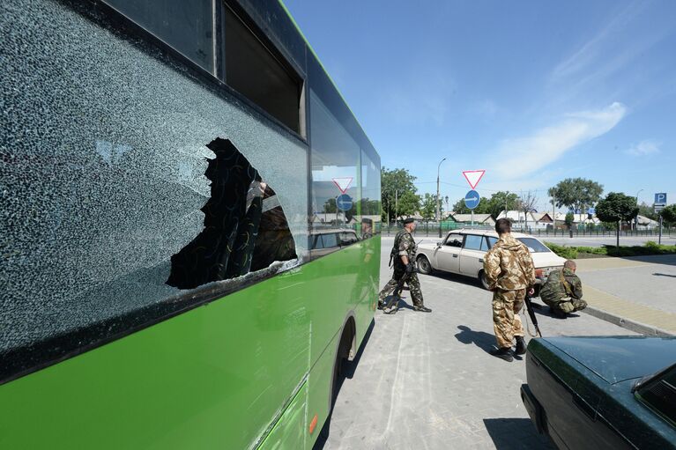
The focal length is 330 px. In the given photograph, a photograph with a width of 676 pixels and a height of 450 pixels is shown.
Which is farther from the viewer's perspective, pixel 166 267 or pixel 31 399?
pixel 166 267

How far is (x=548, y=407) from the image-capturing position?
2.32m

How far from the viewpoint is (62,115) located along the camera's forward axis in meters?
0.71

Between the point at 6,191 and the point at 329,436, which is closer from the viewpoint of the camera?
the point at 6,191

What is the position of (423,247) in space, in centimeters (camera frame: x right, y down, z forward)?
(304, 81, 1159)

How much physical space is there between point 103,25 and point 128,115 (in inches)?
8.6

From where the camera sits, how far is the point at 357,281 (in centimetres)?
395

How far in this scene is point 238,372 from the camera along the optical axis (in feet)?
4.47

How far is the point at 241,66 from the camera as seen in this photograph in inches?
60.1

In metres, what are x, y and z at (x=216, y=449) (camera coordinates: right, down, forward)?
(-0.46, 0.85, 1.24)

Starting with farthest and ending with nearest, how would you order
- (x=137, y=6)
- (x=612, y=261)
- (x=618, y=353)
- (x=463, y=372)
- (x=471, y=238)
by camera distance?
1. (x=612, y=261)
2. (x=471, y=238)
3. (x=463, y=372)
4. (x=618, y=353)
5. (x=137, y=6)

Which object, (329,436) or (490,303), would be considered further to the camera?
(490,303)

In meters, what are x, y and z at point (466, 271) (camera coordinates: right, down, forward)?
(3.66, 1.33, 9.28)

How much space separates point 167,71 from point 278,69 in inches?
40.1

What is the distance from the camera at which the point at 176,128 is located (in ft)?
3.44

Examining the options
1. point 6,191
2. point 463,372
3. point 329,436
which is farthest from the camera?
point 463,372

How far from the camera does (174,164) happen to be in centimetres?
103

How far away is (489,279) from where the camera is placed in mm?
4344

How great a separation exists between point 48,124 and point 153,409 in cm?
80

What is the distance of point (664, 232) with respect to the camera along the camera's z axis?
180ft

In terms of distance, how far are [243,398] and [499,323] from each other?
4.08m

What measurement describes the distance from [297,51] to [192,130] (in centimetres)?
126

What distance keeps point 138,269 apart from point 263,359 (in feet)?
2.79
